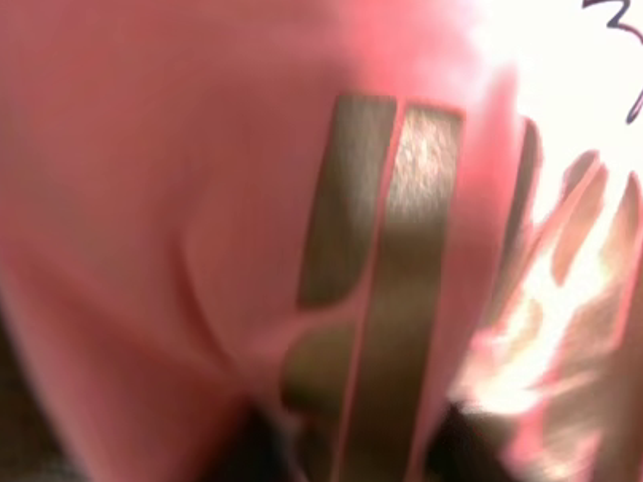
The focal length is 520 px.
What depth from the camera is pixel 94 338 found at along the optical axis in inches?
3.65

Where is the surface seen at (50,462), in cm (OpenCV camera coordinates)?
(-4.8, 3.9, 9.3)

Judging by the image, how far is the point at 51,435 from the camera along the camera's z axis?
0.094m

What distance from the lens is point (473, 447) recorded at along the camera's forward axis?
2.68 inches

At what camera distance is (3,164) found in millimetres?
85

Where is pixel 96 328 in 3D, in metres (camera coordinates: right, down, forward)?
(-0.040, 0.015, 0.092)

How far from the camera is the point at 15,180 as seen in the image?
8.6cm

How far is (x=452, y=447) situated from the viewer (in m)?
0.068

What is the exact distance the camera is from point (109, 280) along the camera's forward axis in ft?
0.297

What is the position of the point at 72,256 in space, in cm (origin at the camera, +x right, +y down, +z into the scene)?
(-4.2, 0.3, 8.9)

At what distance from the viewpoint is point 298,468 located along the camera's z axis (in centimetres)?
8.9

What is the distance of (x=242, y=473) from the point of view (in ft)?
0.209

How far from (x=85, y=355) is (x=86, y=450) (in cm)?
1.8
